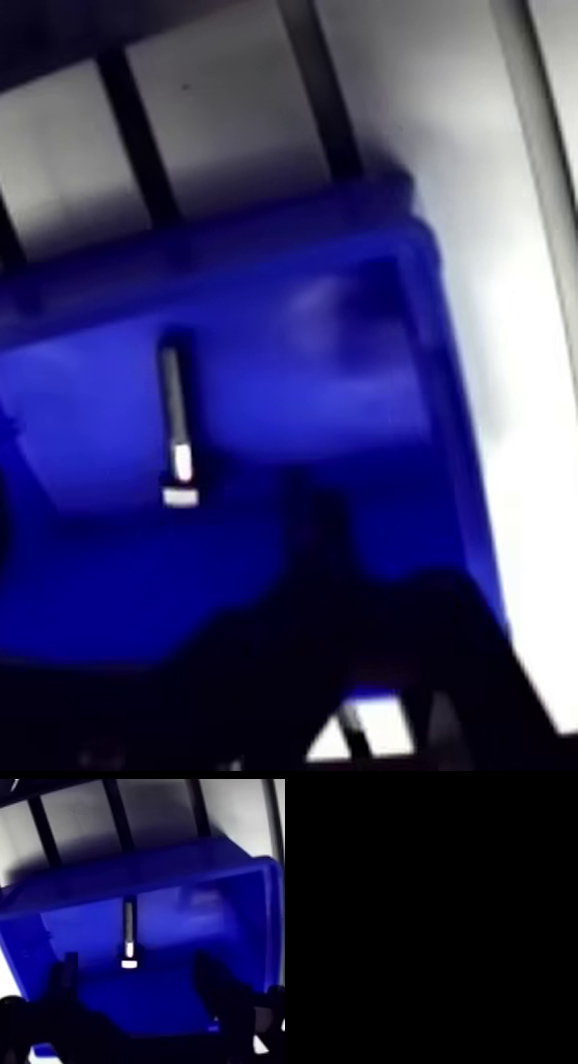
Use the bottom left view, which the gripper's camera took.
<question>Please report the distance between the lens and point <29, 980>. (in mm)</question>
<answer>220 millimeters.</answer>
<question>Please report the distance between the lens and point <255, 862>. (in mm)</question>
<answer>138 millimeters.</answer>
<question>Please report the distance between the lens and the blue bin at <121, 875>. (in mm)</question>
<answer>163 millimeters.</answer>
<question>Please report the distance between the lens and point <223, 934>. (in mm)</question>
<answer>234 millimeters.</answer>
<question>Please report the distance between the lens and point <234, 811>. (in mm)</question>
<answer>196 millimeters.</answer>
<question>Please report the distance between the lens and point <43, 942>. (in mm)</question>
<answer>229 millimeters.</answer>
